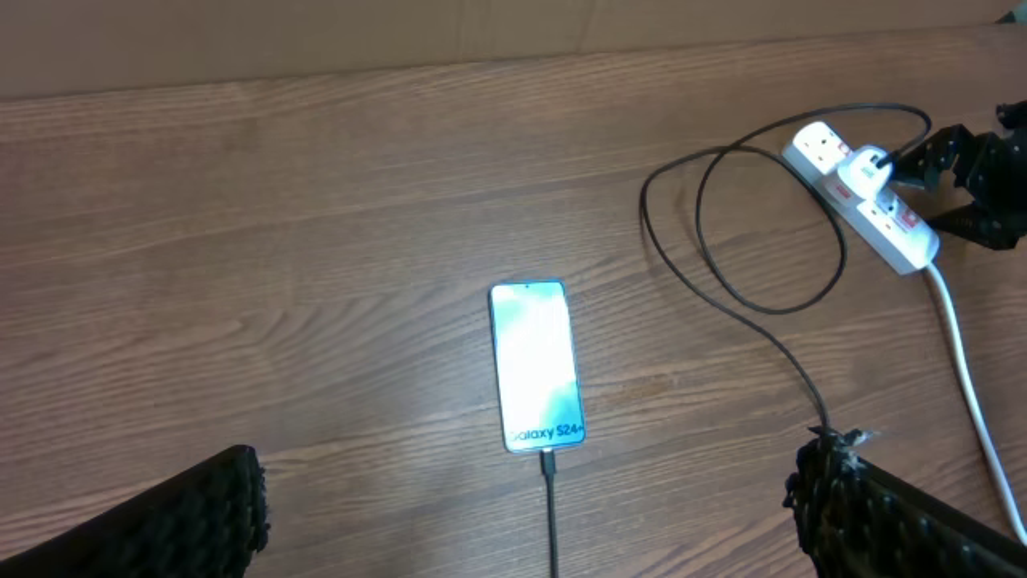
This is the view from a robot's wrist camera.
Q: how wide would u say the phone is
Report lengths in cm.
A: For the phone, the width is 7.6 cm.
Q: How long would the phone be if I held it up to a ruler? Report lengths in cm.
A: The object referred to as the phone is roughly 15.6 cm long.
